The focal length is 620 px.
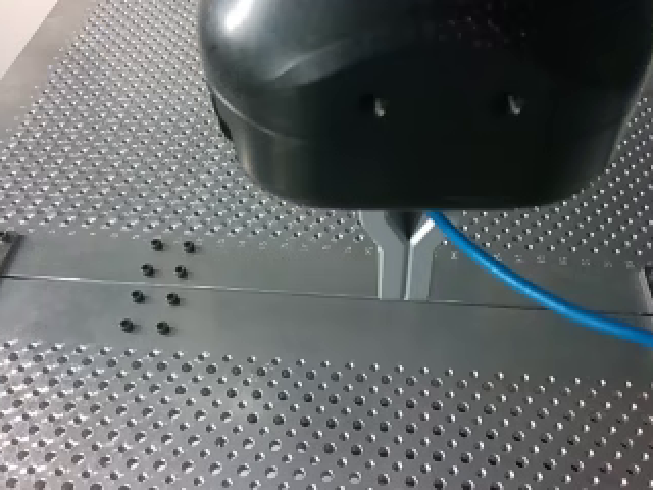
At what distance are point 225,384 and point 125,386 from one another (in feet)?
0.255

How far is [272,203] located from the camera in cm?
62.5

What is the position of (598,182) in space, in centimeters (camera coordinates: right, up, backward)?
(28.1, 6.4, -63.2)

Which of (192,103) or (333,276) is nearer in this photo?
(333,276)

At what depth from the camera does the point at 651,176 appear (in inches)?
24.97

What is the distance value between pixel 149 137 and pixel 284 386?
34.6 centimetres

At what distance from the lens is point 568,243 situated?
576mm

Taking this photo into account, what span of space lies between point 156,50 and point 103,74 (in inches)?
3.00

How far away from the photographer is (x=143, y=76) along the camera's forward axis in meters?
0.768

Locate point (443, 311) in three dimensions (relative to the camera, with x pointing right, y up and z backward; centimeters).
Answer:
(10.1, -5.7, -52.9)

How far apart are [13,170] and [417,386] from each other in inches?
18.52

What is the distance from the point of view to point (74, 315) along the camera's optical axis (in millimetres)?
537

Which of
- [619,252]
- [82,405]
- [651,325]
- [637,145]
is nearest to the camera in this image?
[82,405]

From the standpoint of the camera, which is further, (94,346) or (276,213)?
(276,213)

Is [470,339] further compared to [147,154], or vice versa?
[147,154]

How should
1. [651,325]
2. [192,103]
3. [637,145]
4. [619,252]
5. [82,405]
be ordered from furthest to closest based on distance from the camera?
1. [192,103]
2. [637,145]
3. [619,252]
4. [651,325]
5. [82,405]

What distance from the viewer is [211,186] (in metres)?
0.639

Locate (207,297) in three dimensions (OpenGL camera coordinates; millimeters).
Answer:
(-104, -46, -547)

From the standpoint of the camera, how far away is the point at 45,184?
2.115 feet

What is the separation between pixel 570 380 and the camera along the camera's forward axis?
1.582ft

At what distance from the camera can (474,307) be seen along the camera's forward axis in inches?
20.94

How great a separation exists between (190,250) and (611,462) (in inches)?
15.46

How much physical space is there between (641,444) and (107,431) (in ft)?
1.301
